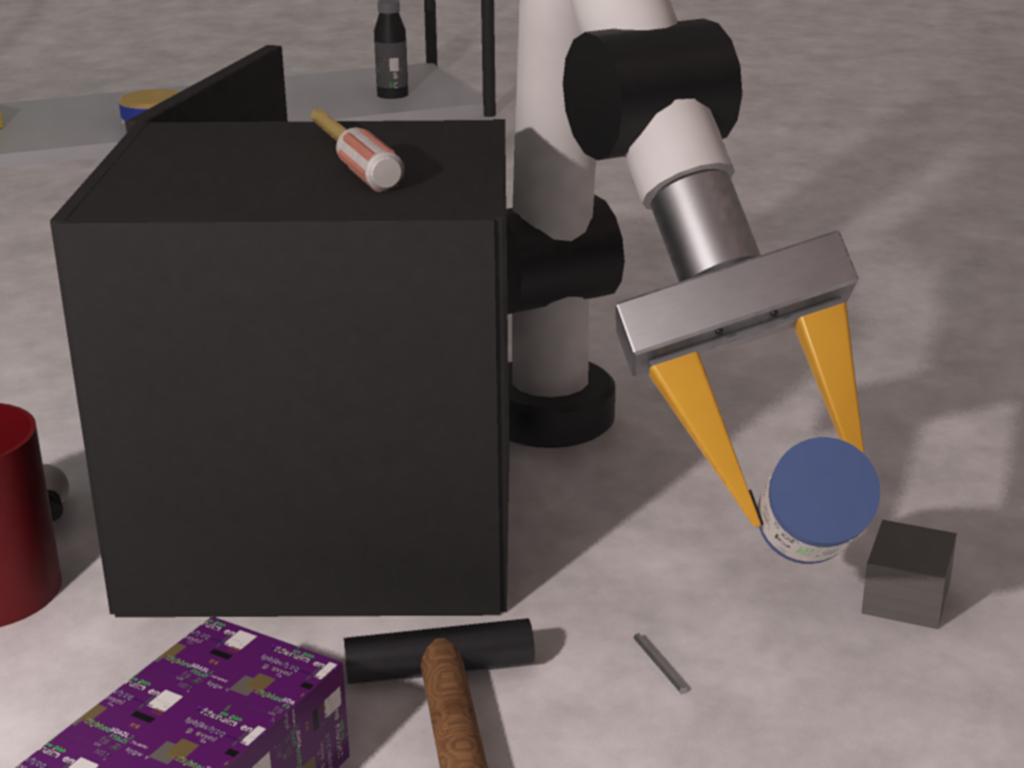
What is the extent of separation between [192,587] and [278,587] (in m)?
0.054

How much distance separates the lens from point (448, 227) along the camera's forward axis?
812mm

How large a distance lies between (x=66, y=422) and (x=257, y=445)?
0.363m

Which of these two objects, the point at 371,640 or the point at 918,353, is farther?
the point at 918,353

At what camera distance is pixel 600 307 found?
1.377 m

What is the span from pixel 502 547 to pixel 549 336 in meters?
0.243

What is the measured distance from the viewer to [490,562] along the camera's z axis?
2.972 ft

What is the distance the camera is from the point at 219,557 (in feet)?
2.971

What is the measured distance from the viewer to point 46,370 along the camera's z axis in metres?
1.262

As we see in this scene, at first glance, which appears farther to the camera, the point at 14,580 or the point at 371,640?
the point at 14,580

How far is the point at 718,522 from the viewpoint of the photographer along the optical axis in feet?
3.354

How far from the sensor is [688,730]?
32.27 inches

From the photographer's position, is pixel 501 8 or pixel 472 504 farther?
pixel 501 8

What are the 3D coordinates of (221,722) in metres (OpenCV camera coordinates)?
(-0.144, 0.168, 0.729)

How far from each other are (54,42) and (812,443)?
197.0cm

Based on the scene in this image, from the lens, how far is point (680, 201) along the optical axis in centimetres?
87.7

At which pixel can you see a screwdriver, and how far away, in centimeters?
[363, 153], 85.3 centimeters

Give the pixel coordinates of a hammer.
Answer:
(444, 674)

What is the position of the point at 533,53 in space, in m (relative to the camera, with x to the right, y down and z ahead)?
(0.015, -0.226, 1.005)
